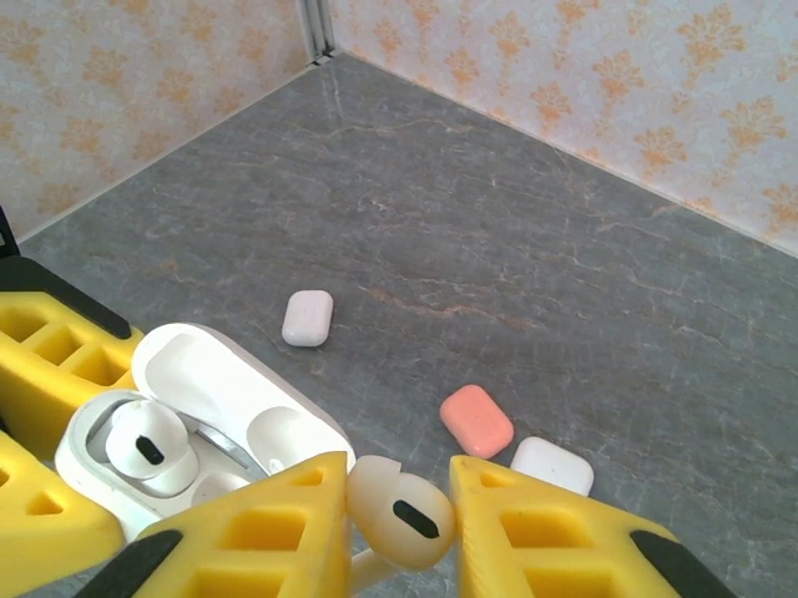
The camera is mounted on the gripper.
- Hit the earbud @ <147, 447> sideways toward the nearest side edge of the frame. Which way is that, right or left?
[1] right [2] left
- [2]
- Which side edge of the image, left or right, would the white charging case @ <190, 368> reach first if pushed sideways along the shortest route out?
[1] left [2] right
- [1]
